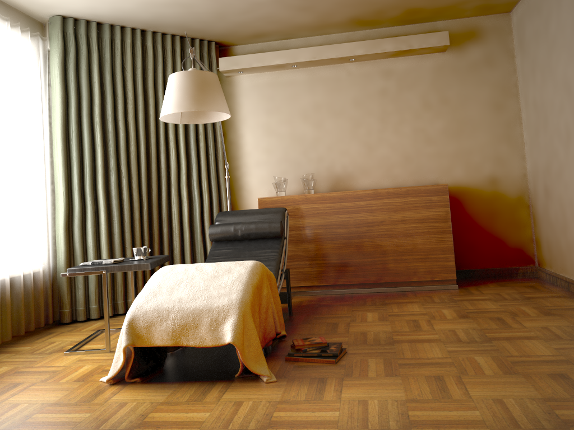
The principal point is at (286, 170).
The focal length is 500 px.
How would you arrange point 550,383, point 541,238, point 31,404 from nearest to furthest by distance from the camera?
point 550,383, point 31,404, point 541,238

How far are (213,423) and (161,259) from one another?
5.16 ft

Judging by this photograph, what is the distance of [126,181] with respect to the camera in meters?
4.21

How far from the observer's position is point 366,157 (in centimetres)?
481

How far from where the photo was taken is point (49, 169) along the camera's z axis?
393 centimetres

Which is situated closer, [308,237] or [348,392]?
[348,392]

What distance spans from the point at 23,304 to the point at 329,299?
232cm

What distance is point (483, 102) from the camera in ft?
15.3

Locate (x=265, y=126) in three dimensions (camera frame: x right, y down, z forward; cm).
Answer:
(-21, -44, 498)

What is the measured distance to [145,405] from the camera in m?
2.13

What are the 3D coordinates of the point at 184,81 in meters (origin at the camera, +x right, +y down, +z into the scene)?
(-0.62, -0.54, 3.01)

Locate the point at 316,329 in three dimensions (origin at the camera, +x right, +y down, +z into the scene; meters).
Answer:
(0.19, 1.03, 3.20)

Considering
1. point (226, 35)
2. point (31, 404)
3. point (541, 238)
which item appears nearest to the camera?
point (31, 404)

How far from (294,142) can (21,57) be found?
96.8 inches

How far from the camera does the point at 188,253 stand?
452 cm

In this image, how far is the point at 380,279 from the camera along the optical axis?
4292 mm

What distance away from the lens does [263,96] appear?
5000mm

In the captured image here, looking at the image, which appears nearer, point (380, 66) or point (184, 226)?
point (184, 226)

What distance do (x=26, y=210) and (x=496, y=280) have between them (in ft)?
13.0

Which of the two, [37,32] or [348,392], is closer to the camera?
[348,392]

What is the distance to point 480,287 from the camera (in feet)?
13.8

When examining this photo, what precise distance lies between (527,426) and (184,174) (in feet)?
11.4

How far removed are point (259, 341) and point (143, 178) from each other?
2.37 meters
